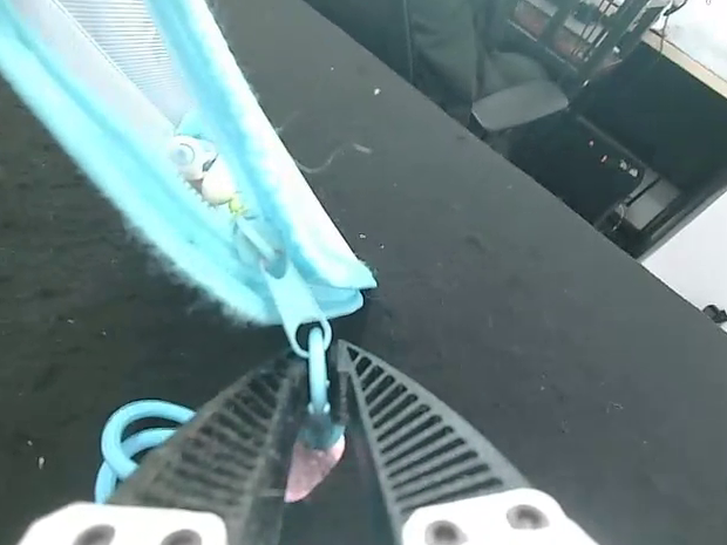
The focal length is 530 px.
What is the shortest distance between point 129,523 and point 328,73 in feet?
1.277

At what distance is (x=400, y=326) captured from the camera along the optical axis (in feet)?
0.920

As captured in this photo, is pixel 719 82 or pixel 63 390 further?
pixel 719 82

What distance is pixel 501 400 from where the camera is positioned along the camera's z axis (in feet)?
0.902

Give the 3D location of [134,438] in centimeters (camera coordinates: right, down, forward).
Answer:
(-8.1, 5.9, 18.8)

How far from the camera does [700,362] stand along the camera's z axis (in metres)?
0.359

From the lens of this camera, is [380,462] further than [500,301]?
No

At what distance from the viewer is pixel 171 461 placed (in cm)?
8.9

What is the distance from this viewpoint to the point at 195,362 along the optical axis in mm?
225

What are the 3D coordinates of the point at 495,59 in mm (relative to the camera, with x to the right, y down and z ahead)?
(264, -427, 1062)

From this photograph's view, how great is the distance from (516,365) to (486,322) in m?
0.029

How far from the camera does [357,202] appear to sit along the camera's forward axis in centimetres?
33.0

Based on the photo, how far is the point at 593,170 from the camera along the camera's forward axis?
154.9cm

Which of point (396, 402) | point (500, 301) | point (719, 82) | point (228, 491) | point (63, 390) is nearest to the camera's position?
point (228, 491)

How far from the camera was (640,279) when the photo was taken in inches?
15.67

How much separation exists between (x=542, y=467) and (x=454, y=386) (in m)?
0.055

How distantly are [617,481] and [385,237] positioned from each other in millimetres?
177

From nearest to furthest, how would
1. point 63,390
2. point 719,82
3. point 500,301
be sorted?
point 63,390 → point 500,301 → point 719,82

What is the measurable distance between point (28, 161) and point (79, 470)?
0.505ft

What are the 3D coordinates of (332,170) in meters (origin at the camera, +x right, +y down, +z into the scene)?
(-0.020, -0.066, 0.340)

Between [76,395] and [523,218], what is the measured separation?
30.6cm

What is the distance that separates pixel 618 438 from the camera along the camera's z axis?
0.946 ft
